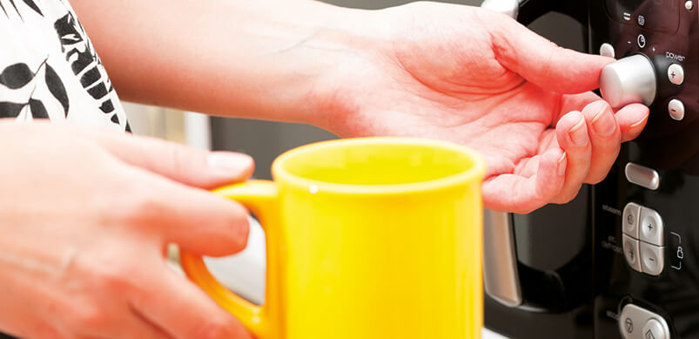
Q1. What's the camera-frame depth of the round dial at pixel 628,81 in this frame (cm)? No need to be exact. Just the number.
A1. 53

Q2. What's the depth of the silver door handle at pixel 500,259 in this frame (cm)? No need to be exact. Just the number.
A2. 65

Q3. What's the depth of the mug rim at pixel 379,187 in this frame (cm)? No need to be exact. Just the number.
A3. 38

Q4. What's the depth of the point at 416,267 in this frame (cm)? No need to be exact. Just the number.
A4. 39

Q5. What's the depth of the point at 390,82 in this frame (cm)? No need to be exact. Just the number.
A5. 67

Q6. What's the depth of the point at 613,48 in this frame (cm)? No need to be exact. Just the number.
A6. 56

